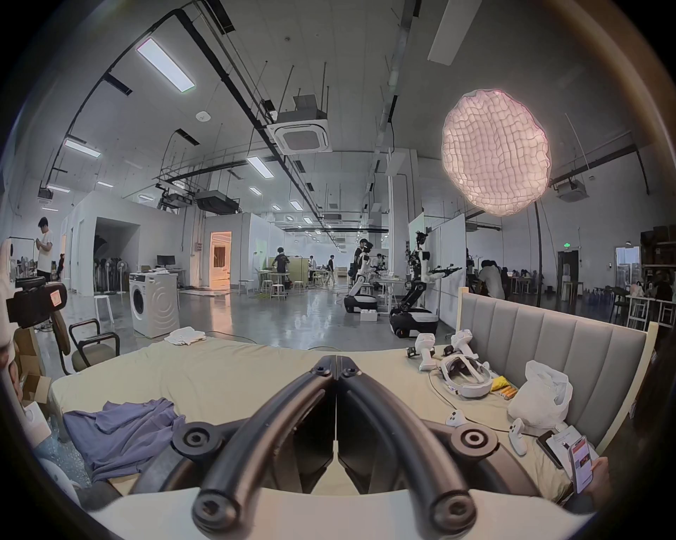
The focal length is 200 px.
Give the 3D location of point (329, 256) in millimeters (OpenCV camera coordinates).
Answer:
(-329, -522, 7712)

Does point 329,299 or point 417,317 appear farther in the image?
point 329,299

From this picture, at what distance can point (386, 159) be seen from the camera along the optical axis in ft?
21.125

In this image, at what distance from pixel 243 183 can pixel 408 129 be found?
659.0 cm

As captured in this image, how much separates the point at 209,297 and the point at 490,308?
643.4 cm

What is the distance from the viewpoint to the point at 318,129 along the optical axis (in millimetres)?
2749

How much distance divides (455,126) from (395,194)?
17.815ft

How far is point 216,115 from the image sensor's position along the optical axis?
374.3cm

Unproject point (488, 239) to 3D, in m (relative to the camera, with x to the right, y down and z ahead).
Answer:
(7.688, -1.552, 8.275)

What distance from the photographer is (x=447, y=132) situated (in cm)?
105.5

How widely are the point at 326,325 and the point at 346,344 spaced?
3.238 ft

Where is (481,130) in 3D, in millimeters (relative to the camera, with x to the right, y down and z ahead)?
(890, -874, 828)

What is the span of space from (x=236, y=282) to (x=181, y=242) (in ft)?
9.290

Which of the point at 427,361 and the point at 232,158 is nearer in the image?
the point at 427,361

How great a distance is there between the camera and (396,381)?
78.9 cm

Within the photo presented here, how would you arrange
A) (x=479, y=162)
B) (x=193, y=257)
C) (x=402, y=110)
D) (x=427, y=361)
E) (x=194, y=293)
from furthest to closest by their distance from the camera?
(x=193, y=257)
(x=194, y=293)
(x=402, y=110)
(x=479, y=162)
(x=427, y=361)

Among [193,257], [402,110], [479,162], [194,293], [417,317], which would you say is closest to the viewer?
[479,162]

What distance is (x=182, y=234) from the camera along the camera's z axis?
245.29 inches

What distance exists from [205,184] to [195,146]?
1839 millimetres

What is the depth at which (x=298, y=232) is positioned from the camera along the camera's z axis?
7773 mm

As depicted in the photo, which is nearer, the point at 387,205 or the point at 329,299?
the point at 329,299

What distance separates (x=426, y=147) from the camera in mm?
5558

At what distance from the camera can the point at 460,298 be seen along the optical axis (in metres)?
1.131
